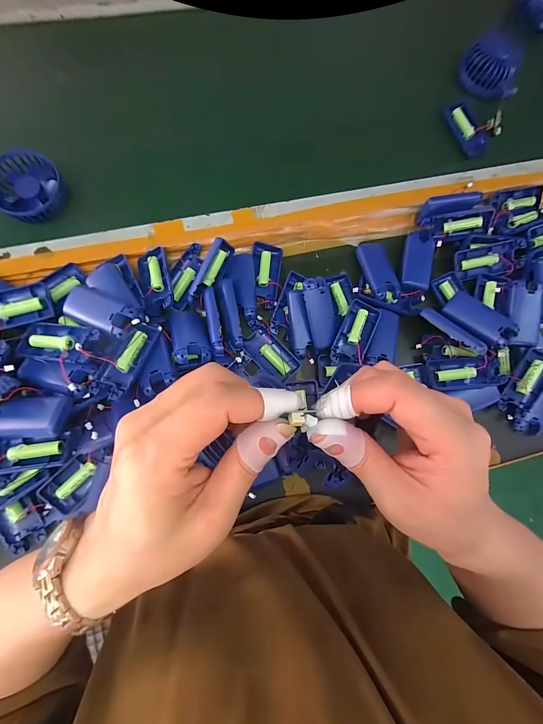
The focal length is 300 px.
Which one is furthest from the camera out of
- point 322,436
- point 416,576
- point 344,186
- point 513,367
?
point 344,186

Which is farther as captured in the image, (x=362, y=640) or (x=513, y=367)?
(x=513, y=367)

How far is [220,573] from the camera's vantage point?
0.800 ft

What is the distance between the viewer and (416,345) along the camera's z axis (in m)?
0.438

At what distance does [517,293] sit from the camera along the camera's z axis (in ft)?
1.380

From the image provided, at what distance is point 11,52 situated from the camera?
1.544 ft

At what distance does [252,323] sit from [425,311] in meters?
0.240

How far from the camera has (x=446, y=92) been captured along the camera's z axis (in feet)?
1.544

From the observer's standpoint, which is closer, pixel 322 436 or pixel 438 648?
pixel 322 436

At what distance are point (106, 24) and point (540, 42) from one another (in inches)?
27.00

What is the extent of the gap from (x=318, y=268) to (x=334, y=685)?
17.05 inches

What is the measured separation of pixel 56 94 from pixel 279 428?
675 millimetres

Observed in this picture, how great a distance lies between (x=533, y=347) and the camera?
0.411 metres

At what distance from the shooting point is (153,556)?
132 millimetres

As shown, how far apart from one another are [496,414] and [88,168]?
77.5cm

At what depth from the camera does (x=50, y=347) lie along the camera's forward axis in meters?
0.357

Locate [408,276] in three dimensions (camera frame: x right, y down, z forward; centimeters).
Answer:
(19.9, -12.4, 44.2)

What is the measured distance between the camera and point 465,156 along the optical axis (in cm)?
47.7

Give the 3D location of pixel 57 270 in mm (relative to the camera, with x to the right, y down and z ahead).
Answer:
(-270, -116, 384)

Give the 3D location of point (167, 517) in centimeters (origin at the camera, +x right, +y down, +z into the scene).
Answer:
(-4.3, 6.5, 12.7)

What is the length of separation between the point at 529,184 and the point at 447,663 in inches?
24.11

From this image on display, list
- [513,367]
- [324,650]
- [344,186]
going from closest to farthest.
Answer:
[324,650] < [513,367] < [344,186]

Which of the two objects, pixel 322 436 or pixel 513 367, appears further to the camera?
pixel 513 367
